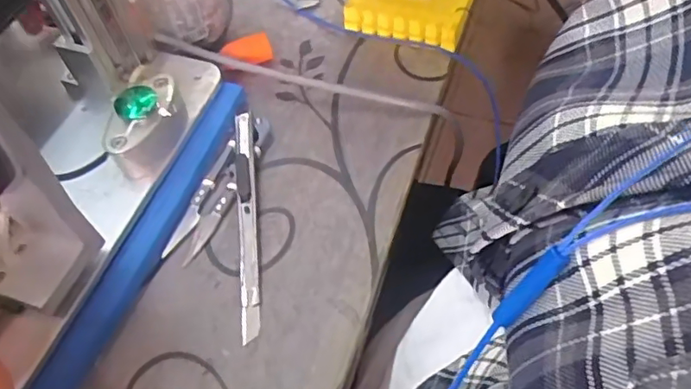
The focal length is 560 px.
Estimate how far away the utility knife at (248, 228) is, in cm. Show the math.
Edges: (244, 112), (251, 340)
True size across the view ~ 12.9 cm
Size in pixels = sqrt((251 - 244)**2 + (340 - 112)**2) = 228 px
Depth = focal length * true size / size in pixels = 560 * 12.9 / 228 = 31.7 cm
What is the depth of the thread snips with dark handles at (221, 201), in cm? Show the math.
Edges: (268, 121), (182, 265)
True size across the view ~ 9.9 cm
Size in pixels = sqrt((268 - 182)**2 + (265 - 121)**2) = 168 px
Depth = focal length * true size / size in pixels = 560 * 9.9 / 168 = 33.0 cm
